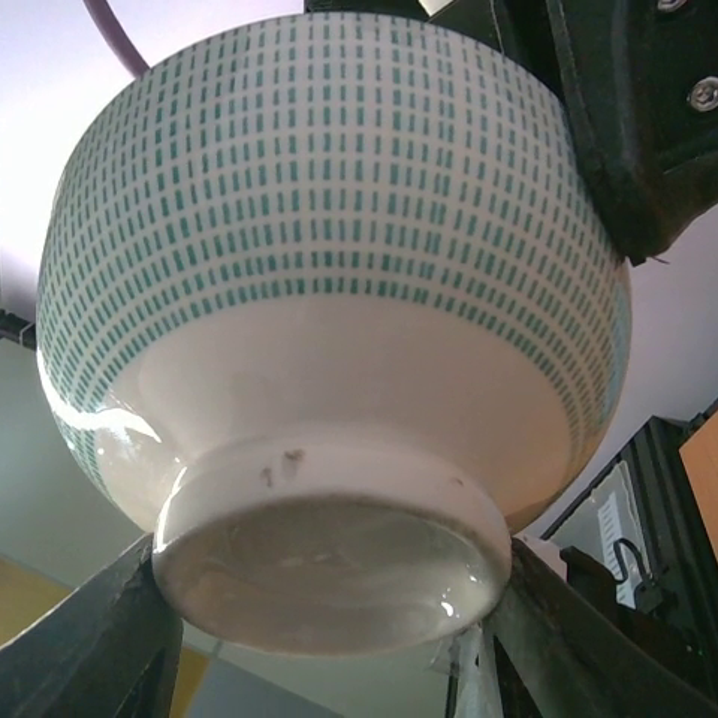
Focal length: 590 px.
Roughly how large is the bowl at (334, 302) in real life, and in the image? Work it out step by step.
Real size: about 9.6 cm
Opposite edges: (218, 36), (454, 630)
Apparent size = sqrt((454 - 218)^2 + (630 - 36)^2) = 639 px
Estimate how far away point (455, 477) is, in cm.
7.6
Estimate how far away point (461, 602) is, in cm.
8.8
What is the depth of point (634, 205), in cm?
8.2
